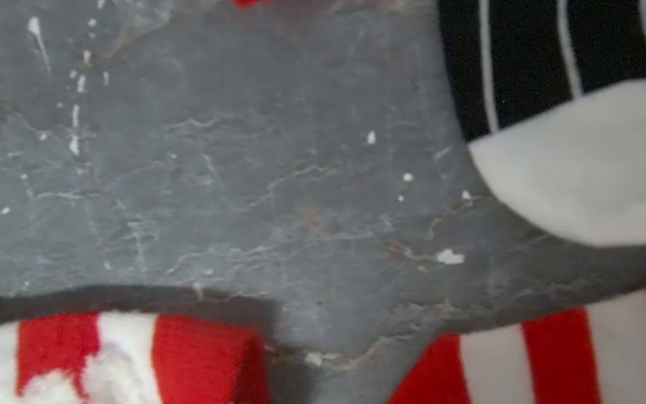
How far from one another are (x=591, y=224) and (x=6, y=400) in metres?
0.14

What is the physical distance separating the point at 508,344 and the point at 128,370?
88mm

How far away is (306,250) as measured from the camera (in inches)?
4.49

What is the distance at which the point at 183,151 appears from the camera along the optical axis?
0.12 meters

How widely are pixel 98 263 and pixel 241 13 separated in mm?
66

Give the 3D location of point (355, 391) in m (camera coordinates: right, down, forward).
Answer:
(0.008, 0.043, 0.110)

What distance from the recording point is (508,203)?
96 millimetres

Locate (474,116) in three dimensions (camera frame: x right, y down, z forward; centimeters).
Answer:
(3.3, -1.7, 9.9)

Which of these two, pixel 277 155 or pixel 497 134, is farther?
pixel 277 155

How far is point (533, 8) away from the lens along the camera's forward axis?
0.304 feet

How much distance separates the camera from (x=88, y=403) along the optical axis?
0.12 meters

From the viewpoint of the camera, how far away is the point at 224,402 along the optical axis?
105 millimetres

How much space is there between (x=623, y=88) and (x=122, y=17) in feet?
0.37

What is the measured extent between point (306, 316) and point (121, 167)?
0.06m

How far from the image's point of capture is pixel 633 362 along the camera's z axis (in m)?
0.09

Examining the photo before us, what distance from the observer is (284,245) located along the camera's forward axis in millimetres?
115

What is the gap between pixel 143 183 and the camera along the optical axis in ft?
0.41

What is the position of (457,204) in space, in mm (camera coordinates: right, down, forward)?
(31, 1, 105)

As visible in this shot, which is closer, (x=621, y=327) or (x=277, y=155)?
(x=621, y=327)

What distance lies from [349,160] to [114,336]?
2.61 inches

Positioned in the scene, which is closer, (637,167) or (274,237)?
(637,167)
